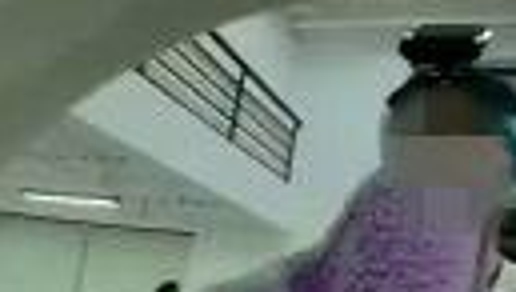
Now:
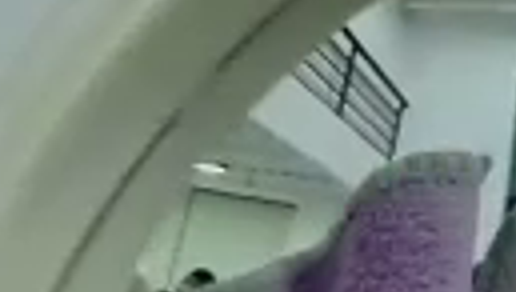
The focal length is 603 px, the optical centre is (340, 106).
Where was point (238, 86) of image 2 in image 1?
out of view
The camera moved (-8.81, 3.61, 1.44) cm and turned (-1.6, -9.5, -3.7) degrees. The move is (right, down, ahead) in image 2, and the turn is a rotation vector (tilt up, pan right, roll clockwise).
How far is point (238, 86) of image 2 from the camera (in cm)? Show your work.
In image 1: out of view, so can't triangulate
Depth by eye ≈ 20.3 cm
